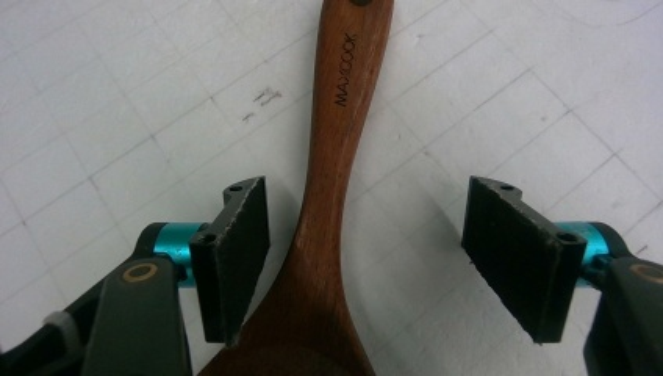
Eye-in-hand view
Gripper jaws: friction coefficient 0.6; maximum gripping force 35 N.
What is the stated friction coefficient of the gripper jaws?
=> The stated friction coefficient of the gripper jaws is 0.6.
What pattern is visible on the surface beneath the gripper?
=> A grid of thin, dark lines
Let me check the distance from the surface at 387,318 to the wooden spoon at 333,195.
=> 4.3 cm
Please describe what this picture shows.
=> A brown wooden utensil with lettering on its handle lies on a pale, lined surface between the two black jaws of a gripper.
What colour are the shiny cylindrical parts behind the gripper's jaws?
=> Turquoise blue
